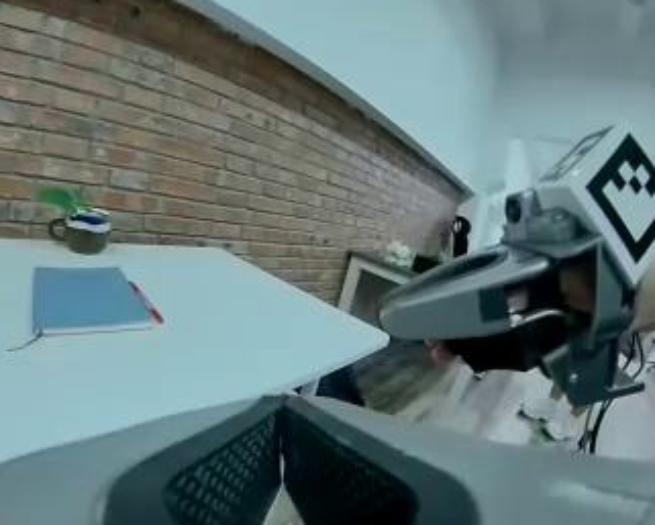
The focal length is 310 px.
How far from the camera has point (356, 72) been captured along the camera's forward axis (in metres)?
1.14

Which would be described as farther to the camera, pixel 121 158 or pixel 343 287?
pixel 343 287

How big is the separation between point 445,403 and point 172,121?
1588mm

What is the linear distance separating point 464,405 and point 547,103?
9.587ft

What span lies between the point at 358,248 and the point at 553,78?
2904 millimetres

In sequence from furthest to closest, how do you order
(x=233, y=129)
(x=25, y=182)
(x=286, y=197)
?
(x=286, y=197) → (x=233, y=129) → (x=25, y=182)

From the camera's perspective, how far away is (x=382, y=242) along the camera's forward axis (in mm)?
1960

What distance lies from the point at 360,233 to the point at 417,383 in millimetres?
1102

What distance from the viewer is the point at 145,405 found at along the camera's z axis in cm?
24.6

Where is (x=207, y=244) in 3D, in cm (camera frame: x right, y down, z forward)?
(-41.1, -6.1, 100.4)

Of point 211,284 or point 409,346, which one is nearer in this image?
point 211,284

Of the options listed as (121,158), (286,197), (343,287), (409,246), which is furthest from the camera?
(409,246)

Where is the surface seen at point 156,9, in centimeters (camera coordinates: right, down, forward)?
(-45.8, -71.0, 62.1)

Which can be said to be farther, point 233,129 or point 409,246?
point 409,246

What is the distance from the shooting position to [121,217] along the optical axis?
29.61 inches

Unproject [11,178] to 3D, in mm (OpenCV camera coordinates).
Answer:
(-748, -194, 497)

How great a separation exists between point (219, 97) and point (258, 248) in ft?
1.89

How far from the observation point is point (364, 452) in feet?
0.24

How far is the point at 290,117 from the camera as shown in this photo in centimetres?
112.1

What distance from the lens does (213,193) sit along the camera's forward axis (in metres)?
0.96

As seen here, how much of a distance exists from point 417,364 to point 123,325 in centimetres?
225.9

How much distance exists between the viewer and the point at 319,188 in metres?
1.36

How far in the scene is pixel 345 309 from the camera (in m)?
1.74
